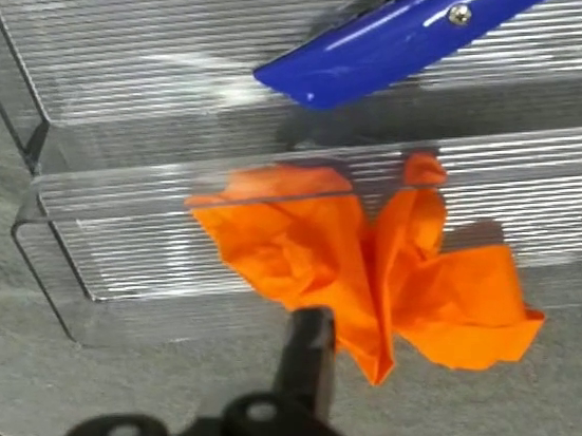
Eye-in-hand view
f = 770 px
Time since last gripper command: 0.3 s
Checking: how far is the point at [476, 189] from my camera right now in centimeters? around 31.2 centimetres
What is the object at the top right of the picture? A shiny blue object with a screw
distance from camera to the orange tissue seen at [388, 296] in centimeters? around 29.6 centimetres
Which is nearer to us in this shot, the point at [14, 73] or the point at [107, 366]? the point at [14, 73]
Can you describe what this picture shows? A crumpled orange cloth or tissue hangs over the edge of a clear ribbed plastic container, with a blue object above it and a dark gripper at the bottom.
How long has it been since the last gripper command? It has been 0.3 s since the last gripper command.
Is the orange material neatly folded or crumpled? Crumpled
